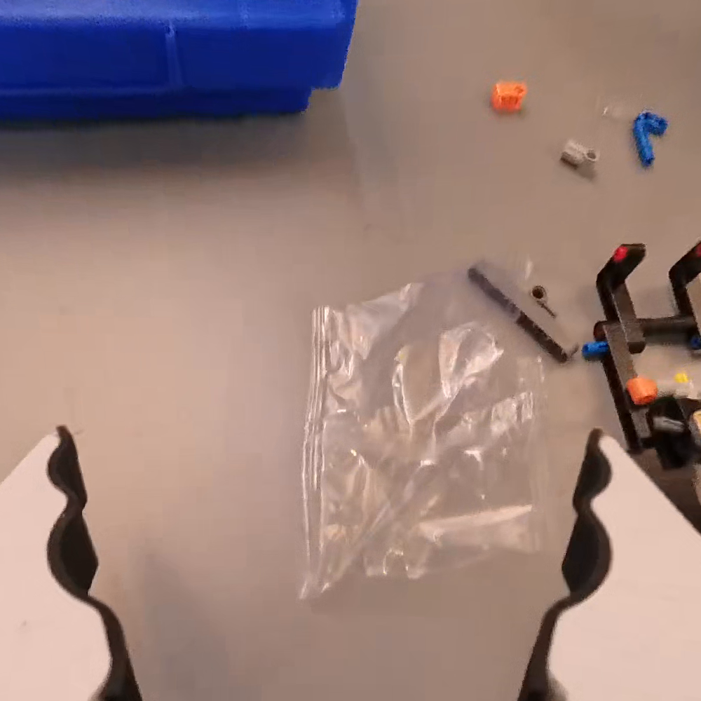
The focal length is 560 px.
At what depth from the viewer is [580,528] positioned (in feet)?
0.31

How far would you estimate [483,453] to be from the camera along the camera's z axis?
209mm

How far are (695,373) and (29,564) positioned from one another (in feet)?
0.84

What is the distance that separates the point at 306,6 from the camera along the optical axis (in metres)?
0.23

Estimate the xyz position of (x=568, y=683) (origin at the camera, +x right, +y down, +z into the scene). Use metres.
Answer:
(0.027, 0.041, 0.062)

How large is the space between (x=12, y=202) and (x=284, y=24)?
121 mm

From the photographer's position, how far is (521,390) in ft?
0.74

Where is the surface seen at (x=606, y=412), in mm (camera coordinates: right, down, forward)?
(102, 29, 228)

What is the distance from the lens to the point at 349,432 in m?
0.20

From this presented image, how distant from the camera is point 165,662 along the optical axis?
0.15 meters

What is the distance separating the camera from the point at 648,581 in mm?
79

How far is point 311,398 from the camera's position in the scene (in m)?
0.21

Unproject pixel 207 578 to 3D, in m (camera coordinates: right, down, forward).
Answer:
(-0.046, 0.075, 0.169)

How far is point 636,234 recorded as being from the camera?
0.919 feet
